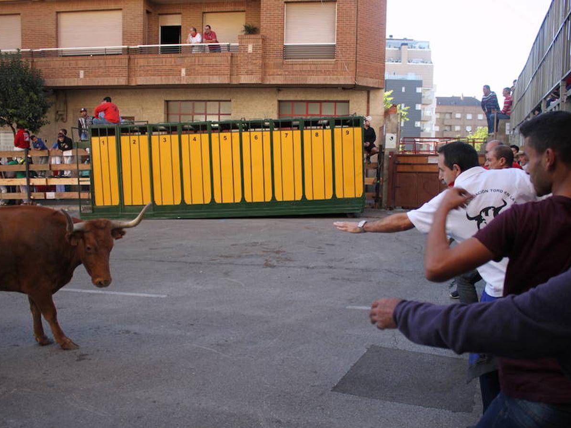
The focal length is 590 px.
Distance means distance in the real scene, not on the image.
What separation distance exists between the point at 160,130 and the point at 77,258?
35.2 ft

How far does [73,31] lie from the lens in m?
24.0

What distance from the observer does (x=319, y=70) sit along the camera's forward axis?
863 inches

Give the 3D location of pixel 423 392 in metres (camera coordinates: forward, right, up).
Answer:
(4.31, 1.01, -1.30)

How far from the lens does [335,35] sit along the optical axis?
72.5ft

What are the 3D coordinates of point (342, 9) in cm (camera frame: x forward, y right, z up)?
(2193, 213, 760)

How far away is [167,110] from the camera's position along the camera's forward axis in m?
23.9

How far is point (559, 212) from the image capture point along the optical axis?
6.72ft

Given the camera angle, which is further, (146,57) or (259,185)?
(146,57)

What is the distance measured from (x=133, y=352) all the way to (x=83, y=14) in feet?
72.5

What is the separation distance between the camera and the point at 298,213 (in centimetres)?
1516

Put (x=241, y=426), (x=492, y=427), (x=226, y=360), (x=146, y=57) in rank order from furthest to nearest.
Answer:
1. (x=146, y=57)
2. (x=226, y=360)
3. (x=241, y=426)
4. (x=492, y=427)

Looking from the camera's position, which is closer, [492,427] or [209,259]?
[492,427]

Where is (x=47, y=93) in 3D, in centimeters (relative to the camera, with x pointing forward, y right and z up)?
(2374, -957, 485)

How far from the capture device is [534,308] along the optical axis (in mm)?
1623

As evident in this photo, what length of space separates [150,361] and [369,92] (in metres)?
19.2

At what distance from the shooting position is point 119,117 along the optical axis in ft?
55.5

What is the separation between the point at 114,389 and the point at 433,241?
3106 millimetres

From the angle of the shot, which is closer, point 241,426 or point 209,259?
point 241,426

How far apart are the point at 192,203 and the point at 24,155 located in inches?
225

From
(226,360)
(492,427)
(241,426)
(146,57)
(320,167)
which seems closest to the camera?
(492,427)

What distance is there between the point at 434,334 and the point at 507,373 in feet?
1.59

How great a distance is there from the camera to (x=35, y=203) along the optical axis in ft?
59.1
